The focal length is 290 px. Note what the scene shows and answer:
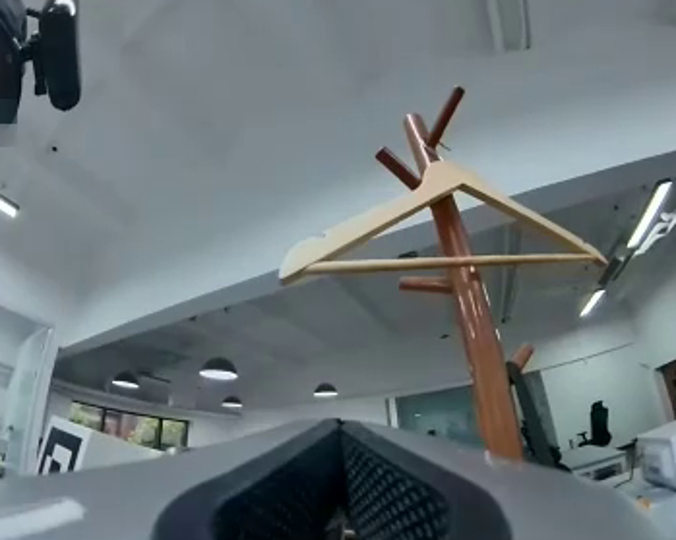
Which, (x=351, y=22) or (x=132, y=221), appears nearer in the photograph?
(x=351, y=22)

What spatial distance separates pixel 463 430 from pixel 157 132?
22.242ft

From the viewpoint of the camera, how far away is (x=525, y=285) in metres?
4.383

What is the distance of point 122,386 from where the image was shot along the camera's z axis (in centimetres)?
465.1

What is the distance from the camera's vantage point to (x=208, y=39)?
66.62 inches

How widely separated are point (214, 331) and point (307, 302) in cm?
206.3

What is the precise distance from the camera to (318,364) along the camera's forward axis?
6266mm

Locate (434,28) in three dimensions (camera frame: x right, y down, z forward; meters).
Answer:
(0.655, -1.669, 1.628)

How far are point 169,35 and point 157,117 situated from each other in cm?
71.1

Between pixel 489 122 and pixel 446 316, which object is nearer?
pixel 489 122

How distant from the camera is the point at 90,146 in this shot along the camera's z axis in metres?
2.223

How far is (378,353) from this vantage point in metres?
5.905

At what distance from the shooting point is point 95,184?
8.432ft

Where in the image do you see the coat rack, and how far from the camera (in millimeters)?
(483, 341), 233 millimeters

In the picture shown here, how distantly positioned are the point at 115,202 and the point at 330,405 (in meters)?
5.286

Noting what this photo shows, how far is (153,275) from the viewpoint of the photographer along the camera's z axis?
2.291m

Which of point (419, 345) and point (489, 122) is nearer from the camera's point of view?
point (489, 122)

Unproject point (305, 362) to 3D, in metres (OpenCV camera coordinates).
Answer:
(-0.752, 2.113, 6.428)

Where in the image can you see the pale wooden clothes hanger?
(355, 227)
